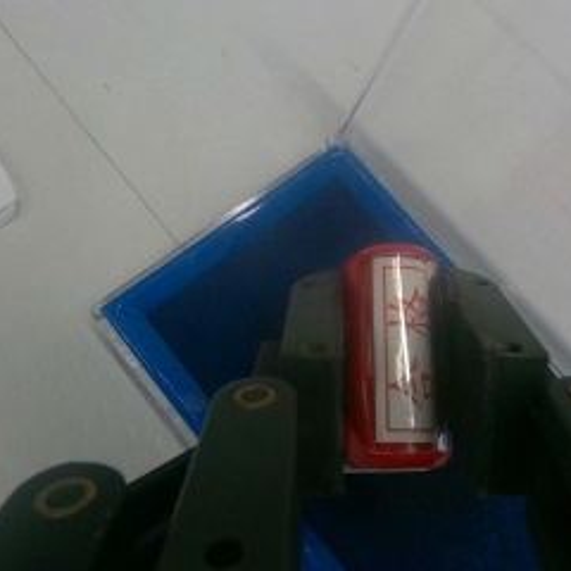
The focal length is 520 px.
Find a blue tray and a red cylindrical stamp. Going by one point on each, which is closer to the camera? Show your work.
Blue tray: pixel (191, 317), depth ~ 13.4 cm
Red cylindrical stamp: pixel (396, 441), depth ~ 8.4 cm
Depths: 8.4 < 13.4
Answer: red cylindrical stamp
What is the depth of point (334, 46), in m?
0.19
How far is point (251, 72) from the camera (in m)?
0.18
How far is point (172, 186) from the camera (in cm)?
16.2
